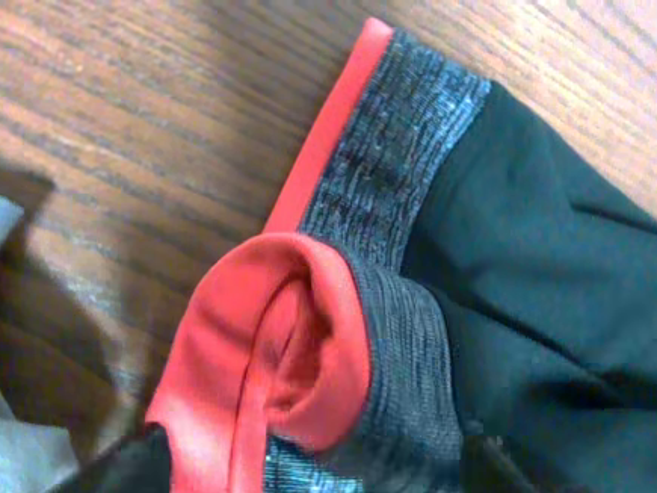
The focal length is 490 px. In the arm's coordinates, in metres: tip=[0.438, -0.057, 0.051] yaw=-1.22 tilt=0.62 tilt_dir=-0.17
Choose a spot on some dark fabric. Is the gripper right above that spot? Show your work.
Dark fabric: at (624, 342)
Spot straight below the gripper: (282, 422)
Gap right in the picture ~ 0.150 m
Gap up in the picture ~ 0.014 m
Picture right, in the arm's axes = (cos(yaw), sin(yaw)) = (cos(-1.22), sin(-1.22)) = (0.344, -0.939)
Picture up, in the arm's axes = (-sin(yaw), cos(yaw)) = (0.939, 0.344)
Move = gap right * picture right + gap up * picture up = 0.150 * (0.344, -0.939) + 0.014 * (0.939, 0.344) = (0.065, -0.136) m
Target = tip + move = (0.438, -0.057) + (0.065, -0.136) = (0.503, -0.193) m
Distance to move = sqrt(0.065**2 + (-0.136)**2) = 0.151 m
Lined up (within 0.02 m)? 0.151 >= 0.02, so no
